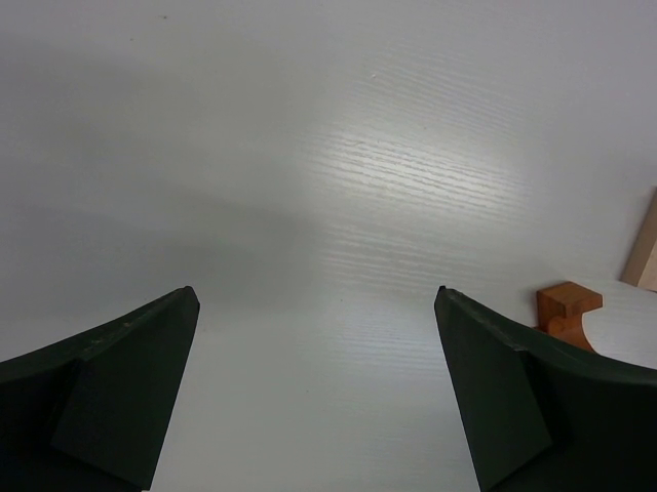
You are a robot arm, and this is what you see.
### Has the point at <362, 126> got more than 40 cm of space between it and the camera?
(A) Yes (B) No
B

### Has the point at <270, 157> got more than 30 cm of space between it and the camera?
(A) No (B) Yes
A

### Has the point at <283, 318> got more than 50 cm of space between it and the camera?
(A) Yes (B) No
B

